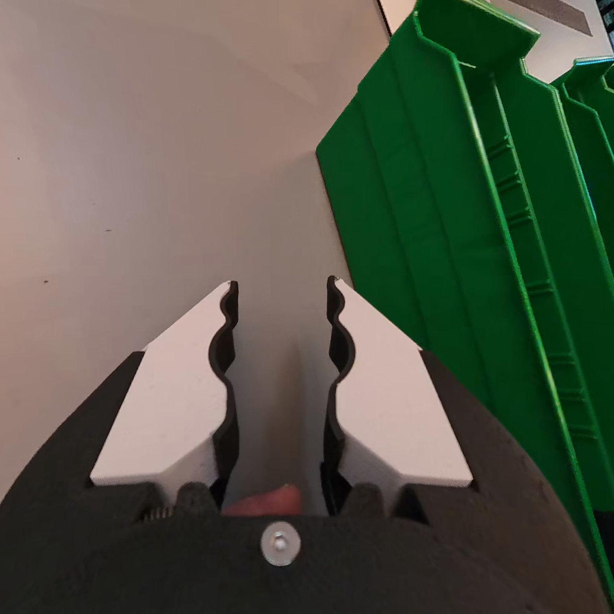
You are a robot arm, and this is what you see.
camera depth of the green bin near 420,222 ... 6.7 inches.
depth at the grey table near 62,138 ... 5.7 inches.
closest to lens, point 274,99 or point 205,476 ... Point 205,476.
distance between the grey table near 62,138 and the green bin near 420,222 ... 6.9 inches.
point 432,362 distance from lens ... 3.6 inches.
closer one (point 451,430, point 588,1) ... Point 451,430.
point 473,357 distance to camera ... 6.4 inches.
